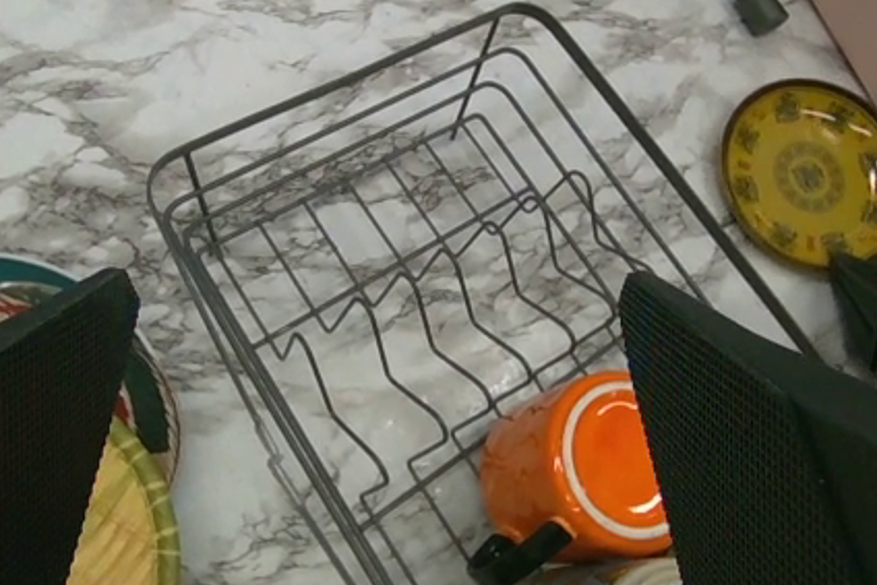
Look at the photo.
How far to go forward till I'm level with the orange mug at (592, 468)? Roughly 0.055 metres.
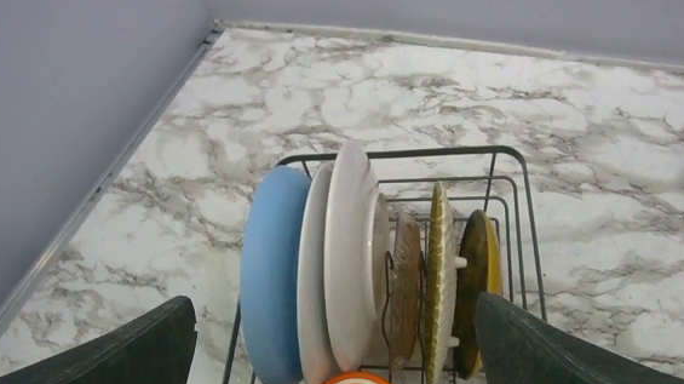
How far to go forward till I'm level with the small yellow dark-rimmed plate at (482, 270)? Roughly 0.138 metres.
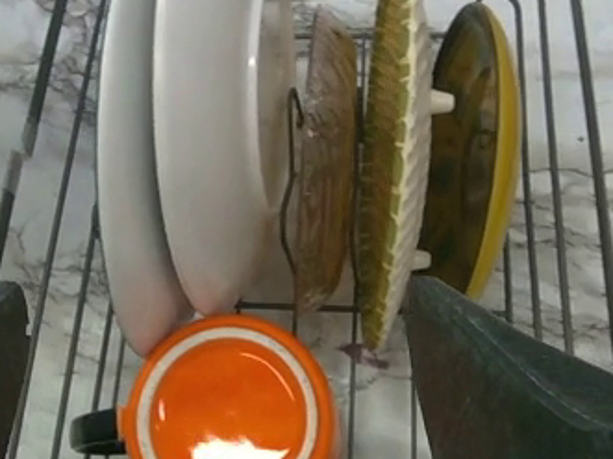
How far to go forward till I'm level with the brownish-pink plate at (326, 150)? Roughly 0.121 metres.
